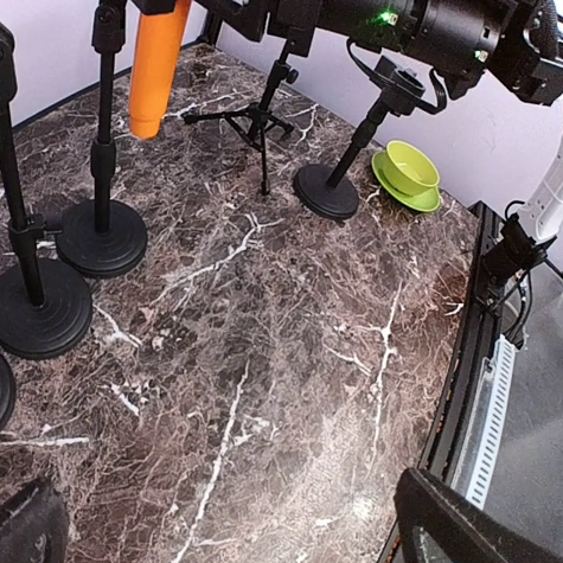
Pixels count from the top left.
The distance from the gripper fingertips to the short stand at [103, 237] is what? Roughly is fine.
Answer:
Close to 39 cm.
Compute the x-y correction (tool frame, no approach) needed to point the gripper at the orange microphone at [160, 32]. Roughly is fine.
Answer:
The move is 5 cm left and 15 cm up.
What is the depth gap between the gripper fingertips and the orange microphone at [160, 32], along the approach direction only? Roughly is fine.
Answer:
Roughly 22 cm ahead of the tips.
